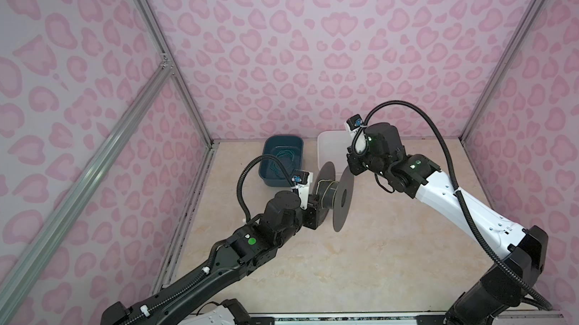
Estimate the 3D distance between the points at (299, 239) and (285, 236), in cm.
36.2
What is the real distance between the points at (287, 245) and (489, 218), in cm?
63.7
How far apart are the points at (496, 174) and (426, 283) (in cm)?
54.0
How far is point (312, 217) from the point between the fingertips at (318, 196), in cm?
10.7
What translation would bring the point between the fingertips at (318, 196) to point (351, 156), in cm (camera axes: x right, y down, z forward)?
8.5, -11.1, -7.1
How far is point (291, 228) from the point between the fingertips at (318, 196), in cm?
16.9
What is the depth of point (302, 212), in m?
0.640
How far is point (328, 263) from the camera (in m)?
0.878
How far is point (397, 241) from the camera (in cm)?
92.4
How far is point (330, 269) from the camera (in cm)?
86.4
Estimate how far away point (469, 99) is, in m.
1.108
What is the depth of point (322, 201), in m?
0.772
